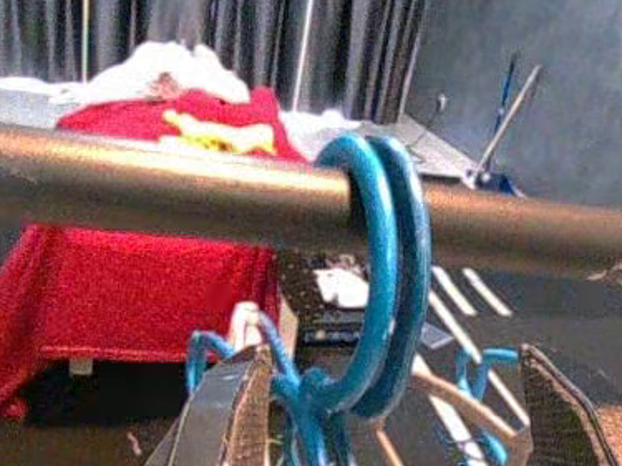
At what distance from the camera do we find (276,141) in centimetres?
151.9

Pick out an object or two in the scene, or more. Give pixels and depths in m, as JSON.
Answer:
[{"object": "rail", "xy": [106, 184], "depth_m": 0.122}]

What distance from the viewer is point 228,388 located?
3.70 inches

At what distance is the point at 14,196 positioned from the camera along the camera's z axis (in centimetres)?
12.0

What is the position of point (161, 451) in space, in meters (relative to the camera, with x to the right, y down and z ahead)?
(-0.019, 0.028, 0.085)

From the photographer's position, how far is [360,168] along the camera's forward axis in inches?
5.05

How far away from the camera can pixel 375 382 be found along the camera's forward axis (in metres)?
0.13

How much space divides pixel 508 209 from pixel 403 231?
0.03m

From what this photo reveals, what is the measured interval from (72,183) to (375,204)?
5.5 centimetres

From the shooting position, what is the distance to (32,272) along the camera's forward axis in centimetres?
124.5

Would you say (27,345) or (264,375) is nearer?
(264,375)

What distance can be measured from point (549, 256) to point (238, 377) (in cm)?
7.5

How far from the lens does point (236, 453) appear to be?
0.270ft

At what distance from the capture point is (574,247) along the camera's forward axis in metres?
0.14

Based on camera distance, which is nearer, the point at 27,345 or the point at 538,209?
the point at 538,209

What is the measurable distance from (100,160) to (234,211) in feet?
0.08

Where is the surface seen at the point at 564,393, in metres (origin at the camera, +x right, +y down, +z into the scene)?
(0.035, 0.022, 0.090)
